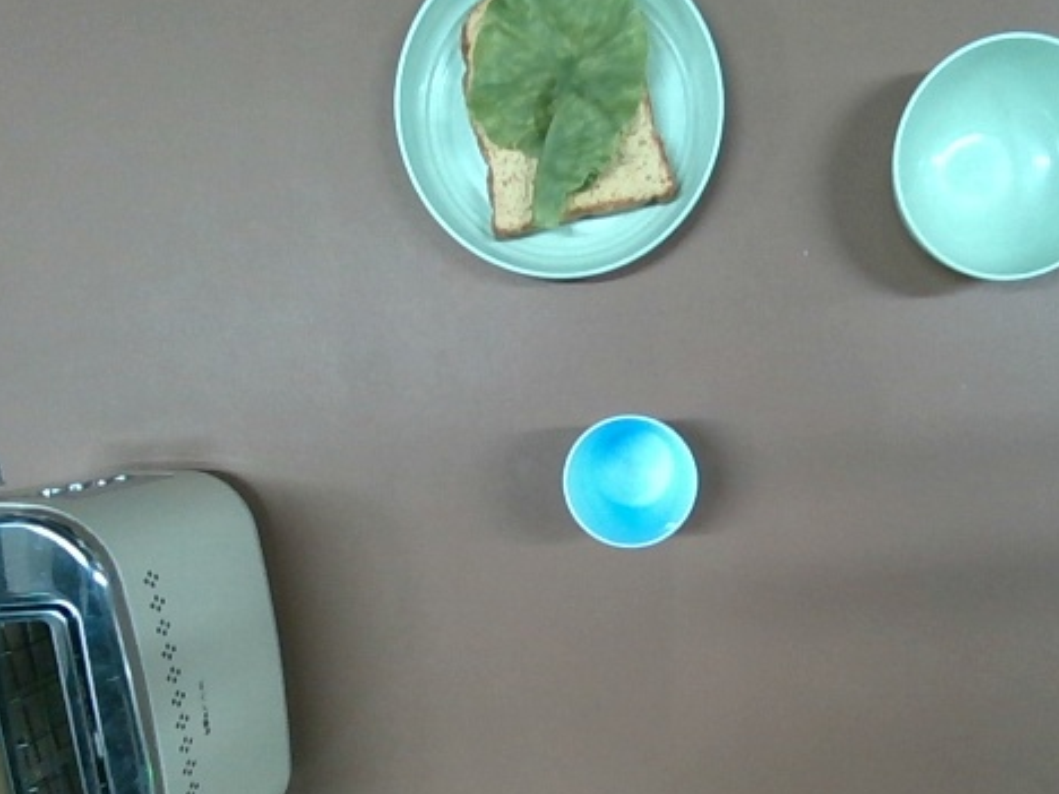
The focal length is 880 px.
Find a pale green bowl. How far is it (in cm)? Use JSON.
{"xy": [1014, 139], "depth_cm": 53.5}
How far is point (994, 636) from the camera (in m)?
0.602
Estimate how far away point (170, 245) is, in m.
0.565
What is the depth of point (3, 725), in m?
0.445
